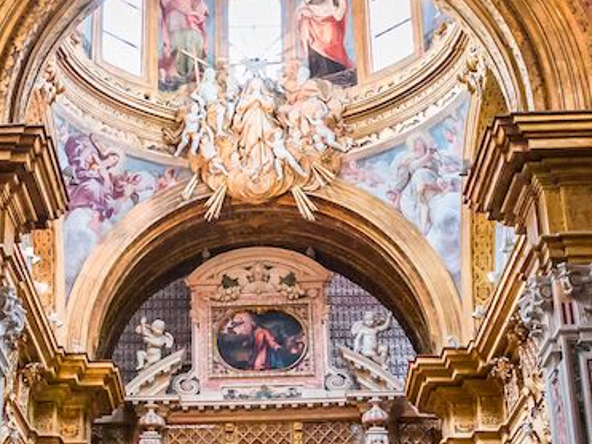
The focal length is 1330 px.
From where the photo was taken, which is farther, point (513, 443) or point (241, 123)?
point (241, 123)

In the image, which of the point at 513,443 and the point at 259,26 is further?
the point at 259,26

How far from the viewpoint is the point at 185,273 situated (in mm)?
23499

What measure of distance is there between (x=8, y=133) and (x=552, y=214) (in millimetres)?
5226

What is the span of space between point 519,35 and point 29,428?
27.8 ft

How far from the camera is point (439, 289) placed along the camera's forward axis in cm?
2067

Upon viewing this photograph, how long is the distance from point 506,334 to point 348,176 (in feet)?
18.3

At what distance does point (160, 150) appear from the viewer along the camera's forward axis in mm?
21483

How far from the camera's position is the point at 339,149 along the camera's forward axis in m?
21.5

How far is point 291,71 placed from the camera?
866 inches

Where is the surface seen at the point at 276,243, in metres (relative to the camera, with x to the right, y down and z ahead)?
(-0.35, 0.38, 23.50)

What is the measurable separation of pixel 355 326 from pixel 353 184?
3.14 meters

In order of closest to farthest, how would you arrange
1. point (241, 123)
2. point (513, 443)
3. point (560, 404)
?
point (560, 404)
point (513, 443)
point (241, 123)

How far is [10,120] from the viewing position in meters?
13.6

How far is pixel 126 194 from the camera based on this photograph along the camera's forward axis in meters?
21.3

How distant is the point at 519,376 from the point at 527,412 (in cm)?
74

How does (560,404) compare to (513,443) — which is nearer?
(560,404)

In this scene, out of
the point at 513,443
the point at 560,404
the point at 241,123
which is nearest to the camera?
the point at 560,404

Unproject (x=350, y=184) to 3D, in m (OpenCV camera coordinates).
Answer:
(0.85, -0.60, 21.53)

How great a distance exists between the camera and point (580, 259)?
12362 millimetres

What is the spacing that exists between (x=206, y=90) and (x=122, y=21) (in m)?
1.91

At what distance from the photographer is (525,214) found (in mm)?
13587

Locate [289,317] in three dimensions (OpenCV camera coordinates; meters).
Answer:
(-0.13, 1.67, 23.47)
